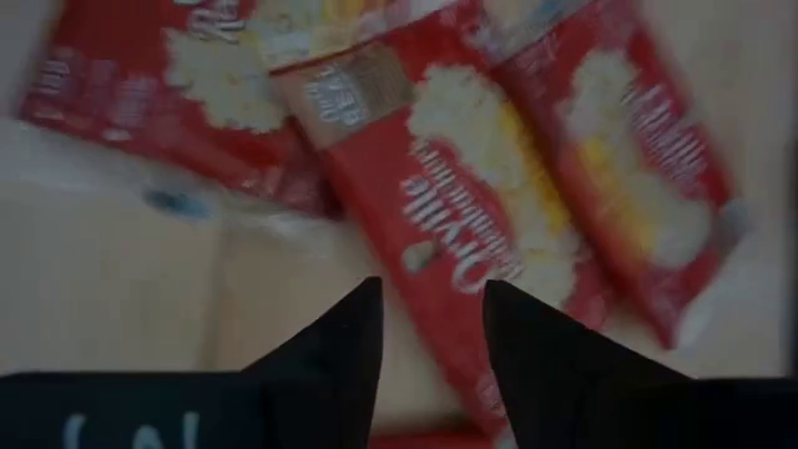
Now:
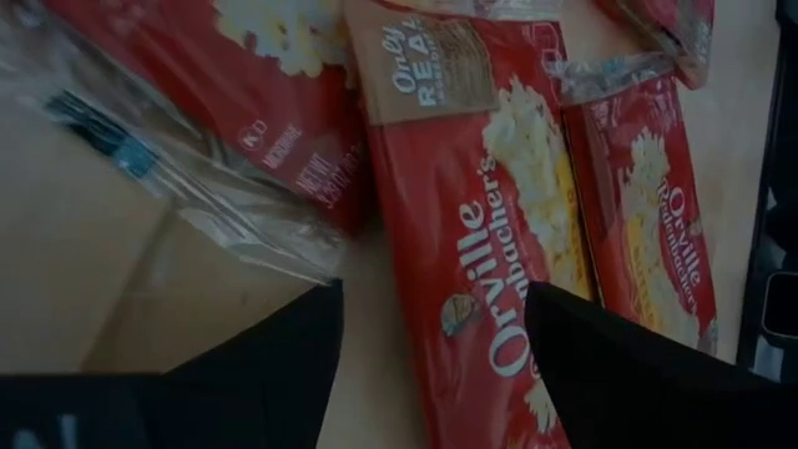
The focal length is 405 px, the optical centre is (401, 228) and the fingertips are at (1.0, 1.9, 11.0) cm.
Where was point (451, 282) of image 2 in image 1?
[409, 236]
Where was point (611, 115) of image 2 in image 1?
[544, 55]
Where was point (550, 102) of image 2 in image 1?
[480, 67]
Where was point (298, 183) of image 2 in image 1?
[287, 200]
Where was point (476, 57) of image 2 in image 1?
[389, 69]
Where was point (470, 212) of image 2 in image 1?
[412, 184]
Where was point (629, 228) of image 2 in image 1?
[587, 149]
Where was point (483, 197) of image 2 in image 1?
[421, 169]
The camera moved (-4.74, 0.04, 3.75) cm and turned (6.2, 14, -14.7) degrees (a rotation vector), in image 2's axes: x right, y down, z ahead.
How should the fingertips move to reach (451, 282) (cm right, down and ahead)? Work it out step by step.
In image 1: (409, 236)
Lens distortion: small
With the camera's turn undone = (409, 236) rotated by (-6.2, -14, 14.7) degrees = (301, 269)
Disparity in x = 301 − 451 = -150 px
Pixels from centre = 301 − 401 = -100 px
Depth = (focal length × move right − pixels from centre × move ahead) ÷ disparity = (405 × (-4.74) − (-100) × 3.75) ÷ (-150) = (-1919.7 − (-375)) ÷ (-150) = -1544.7 ÷ (-150) = 10.3 cm
Right of the camera = (x − centre x) × depth ÷ focal length = (451 − 401) × 10.3 ÷ 405 = 1.3 cm
Down from the camera = (y − centre y) × depth ÷ focal length = (282 − 228) × 10.3 ÷ 405 = 1.4 cm
From the fingertips = (right, down, depth) − fingertips = (1.3, 1.4, 10.3) − (1.0, 1.9, 11.0) = (0.3, -0.5, -0.7) cm
If I closed now, would that point be between the fingertips? yes
